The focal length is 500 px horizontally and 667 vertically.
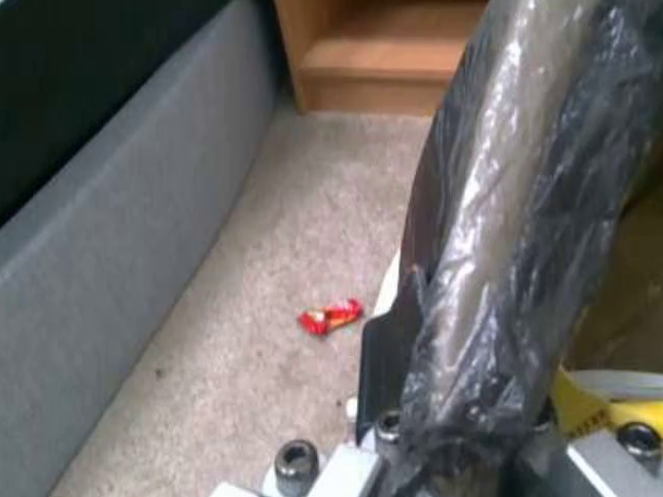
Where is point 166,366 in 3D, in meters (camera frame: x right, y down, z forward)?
(-0.213, 0.117, 0.686)

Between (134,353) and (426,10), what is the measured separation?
703 millimetres

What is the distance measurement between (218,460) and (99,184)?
272 mm

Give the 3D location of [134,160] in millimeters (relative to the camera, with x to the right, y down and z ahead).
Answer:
(-237, -80, 656)

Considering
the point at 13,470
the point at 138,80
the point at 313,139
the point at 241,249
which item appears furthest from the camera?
the point at 313,139

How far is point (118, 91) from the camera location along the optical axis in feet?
2.124

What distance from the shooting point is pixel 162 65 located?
28.03 inches

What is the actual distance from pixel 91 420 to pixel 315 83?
573 millimetres

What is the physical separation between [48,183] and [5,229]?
59mm

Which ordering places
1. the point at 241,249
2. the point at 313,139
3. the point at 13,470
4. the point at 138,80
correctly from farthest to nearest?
the point at 313,139, the point at 241,249, the point at 138,80, the point at 13,470

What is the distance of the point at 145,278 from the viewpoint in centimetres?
69.4

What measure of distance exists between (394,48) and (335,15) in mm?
176

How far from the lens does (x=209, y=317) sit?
28.44 inches

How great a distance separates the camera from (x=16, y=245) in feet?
1.777

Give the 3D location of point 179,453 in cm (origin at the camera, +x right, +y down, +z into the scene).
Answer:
(-17.2, 17.7, 59.6)

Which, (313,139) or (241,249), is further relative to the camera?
(313,139)

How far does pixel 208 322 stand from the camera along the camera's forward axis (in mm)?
717

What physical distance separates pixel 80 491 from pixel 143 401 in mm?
100

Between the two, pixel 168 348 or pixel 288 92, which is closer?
pixel 168 348

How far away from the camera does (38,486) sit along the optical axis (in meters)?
0.585

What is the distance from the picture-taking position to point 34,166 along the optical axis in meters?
0.565

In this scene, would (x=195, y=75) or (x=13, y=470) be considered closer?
(x=13, y=470)

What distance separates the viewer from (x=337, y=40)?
38.82 inches
